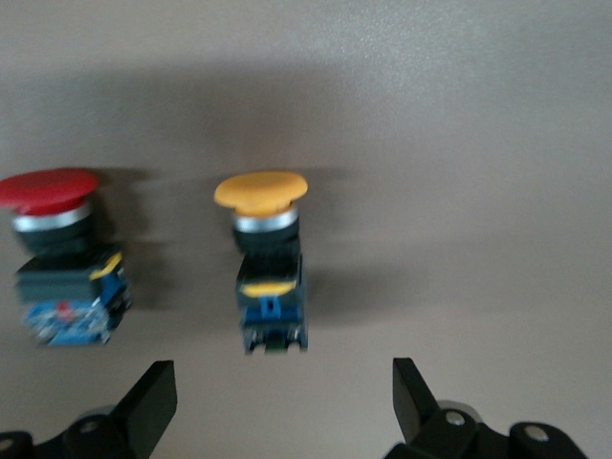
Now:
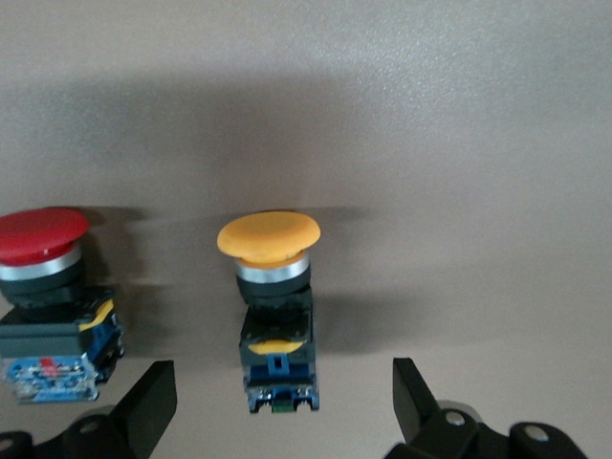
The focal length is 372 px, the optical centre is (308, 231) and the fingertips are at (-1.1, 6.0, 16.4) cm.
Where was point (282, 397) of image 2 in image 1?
[274, 337]
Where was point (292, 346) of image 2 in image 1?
[282, 288]
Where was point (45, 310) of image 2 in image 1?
[60, 258]
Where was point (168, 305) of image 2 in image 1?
[171, 260]
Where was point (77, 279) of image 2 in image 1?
[89, 232]
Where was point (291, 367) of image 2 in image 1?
[282, 310]
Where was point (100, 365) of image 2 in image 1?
[110, 312]
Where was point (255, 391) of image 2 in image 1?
[250, 331]
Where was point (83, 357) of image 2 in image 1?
[95, 303]
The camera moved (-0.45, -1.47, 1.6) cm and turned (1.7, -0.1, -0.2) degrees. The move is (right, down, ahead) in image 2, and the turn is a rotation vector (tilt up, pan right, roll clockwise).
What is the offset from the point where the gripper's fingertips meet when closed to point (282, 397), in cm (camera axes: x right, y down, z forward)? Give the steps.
Match in image 1: (274, 337)
Lens distortion: small
With the camera's turn undone = (274, 337) rotated by (-1.7, 0.1, 0.2) degrees = (274, 349)
Shift in y = 349 - 397 = -48 px
Pixels from centre = 349 - 231 = 118 px
Depth = (focal length · move down - pixels from centre · move ahead) / shift = (372 · (-1.47) - 118 · 1.6) / (-48) = (-546.84 - 188.8) / (-48) = -735.64 / (-48) = 15.3 cm
Right of the camera = (x - centre x) · depth / focal length = (282 - 308) · 15.3 / 372 = -1.1 cm
Down from the camera = (y - centre y) · depth / focal length = (397 - 231) · 15.3 / 372 = 6.8 cm
Offset = (right, down, depth) - fingertips = (-1.1, 6.8, 15.3) - (-1.1, 6.0, 16.4) = (0.0, 0.8, -1.1) cm
Between the fingers? yes
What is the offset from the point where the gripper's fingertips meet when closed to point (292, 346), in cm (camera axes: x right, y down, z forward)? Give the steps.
Match in image 1: (282, 288)
Lens distortion: small
With the camera's turn undone = (282, 288) rotated by (-1.7, 0.1, 0.2) degrees = (282, 299)
Shift in y = 299 - 346 = -47 px
Pixels from centre = 299 - 231 = 68 px
Depth = (focal length · move down - pixels from centre · move ahead) / shift = (372 · (-1.47) - 68 · 1.6) / (-47) = (-546.84 - 108.8) / (-47) = -655.64 / (-47) = 13.9 cm
Right of the camera = (x - centre x) · depth / focal length = (292 - 308) · 13.9 / 372 = -0.6 cm
Down from the camera = (y - centre y) · depth / focal length = (346 - 231) · 13.9 / 372 = 4.3 cm
Offset = (right, down, depth) - fingertips = (-0.6, 4.3, 13.9) - (-1.1, 6.0, 16.4) = (0.5, -1.7, -2.5) cm
Between the fingers? no
